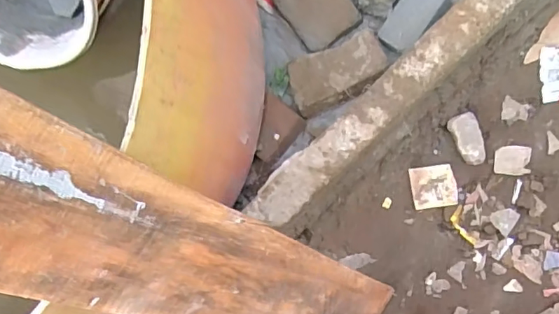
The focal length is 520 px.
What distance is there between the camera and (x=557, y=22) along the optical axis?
1121 millimetres

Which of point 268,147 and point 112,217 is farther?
point 268,147

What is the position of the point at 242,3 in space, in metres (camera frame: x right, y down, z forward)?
(-0.053, -0.250, 0.930)

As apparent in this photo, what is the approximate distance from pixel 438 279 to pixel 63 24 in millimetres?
880

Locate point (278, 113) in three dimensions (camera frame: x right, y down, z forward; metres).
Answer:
(0.004, -0.080, 1.039)

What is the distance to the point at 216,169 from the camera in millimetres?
858

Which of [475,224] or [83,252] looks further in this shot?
[475,224]

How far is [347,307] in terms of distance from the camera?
998mm

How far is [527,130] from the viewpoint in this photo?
1.127m

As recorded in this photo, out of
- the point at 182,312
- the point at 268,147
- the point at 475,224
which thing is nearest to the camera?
the point at 182,312

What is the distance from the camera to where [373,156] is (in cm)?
106.4

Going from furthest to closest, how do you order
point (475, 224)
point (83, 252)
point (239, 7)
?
point (475, 224) > point (239, 7) > point (83, 252)

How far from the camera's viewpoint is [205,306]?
28.29 inches

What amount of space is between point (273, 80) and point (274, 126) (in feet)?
0.350

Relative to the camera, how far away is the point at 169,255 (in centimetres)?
64.1

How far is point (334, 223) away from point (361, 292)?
0.210 metres

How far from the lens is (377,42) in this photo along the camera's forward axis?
3.294ft

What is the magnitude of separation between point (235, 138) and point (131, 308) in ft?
1.180

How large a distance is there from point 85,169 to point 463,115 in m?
0.824

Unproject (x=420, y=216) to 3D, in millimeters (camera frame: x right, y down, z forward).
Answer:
(323, 135, 1153)

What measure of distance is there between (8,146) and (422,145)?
34.31 inches

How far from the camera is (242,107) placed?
36.70 inches

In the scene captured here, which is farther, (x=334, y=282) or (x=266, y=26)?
(x=266, y=26)
